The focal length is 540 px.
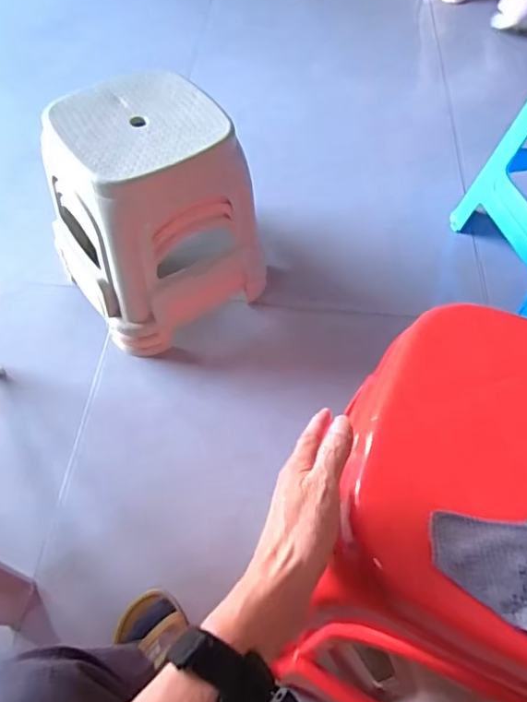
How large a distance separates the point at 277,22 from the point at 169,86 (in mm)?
1300

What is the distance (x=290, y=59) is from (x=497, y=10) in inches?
26.97

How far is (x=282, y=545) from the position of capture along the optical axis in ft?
1.20

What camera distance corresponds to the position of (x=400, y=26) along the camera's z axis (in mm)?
1887

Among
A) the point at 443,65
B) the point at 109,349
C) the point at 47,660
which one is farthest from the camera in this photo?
the point at 443,65

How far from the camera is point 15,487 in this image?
844 mm

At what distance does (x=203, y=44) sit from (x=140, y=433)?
152.8 centimetres

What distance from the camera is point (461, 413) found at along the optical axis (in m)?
0.46

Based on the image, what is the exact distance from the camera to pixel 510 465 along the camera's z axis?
0.44 m

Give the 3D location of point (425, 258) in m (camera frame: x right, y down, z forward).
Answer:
(0.624, -0.358, 2.077)

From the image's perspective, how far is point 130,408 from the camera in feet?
3.03

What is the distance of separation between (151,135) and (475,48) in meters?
1.32

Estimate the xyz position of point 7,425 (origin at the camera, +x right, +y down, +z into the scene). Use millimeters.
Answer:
(-419, 122, 905)

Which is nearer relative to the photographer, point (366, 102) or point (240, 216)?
point (240, 216)

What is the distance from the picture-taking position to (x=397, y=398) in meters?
0.47

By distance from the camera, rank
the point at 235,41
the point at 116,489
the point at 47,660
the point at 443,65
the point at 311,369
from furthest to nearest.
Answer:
the point at 235,41 > the point at 443,65 > the point at 311,369 > the point at 116,489 > the point at 47,660

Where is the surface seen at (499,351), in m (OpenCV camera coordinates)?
(0.211, 0.000, 0.483)

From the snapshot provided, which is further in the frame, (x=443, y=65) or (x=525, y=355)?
(x=443, y=65)

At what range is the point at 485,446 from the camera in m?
0.45

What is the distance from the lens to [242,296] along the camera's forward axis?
41.07 inches

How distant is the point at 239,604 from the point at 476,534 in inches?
7.39

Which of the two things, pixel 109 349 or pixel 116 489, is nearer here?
pixel 116 489

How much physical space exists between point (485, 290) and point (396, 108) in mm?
1085
